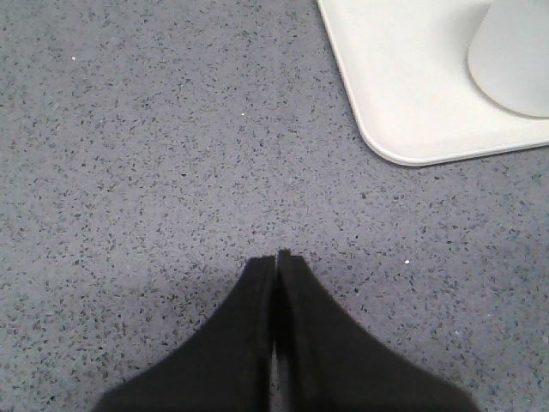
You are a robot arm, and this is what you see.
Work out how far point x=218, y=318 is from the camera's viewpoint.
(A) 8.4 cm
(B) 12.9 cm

A

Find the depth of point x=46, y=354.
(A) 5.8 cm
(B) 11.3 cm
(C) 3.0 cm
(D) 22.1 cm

D

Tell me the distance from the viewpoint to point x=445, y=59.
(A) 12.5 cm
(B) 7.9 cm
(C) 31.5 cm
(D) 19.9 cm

C

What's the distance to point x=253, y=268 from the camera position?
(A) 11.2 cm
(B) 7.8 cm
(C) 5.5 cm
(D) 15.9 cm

A

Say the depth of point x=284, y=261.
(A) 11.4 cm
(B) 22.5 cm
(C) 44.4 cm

A

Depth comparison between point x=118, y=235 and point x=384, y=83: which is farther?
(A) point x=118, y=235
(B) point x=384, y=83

B

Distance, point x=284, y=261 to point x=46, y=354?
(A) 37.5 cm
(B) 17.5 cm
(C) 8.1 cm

B

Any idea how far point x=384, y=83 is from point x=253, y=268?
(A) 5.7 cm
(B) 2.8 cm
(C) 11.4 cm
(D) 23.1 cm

D

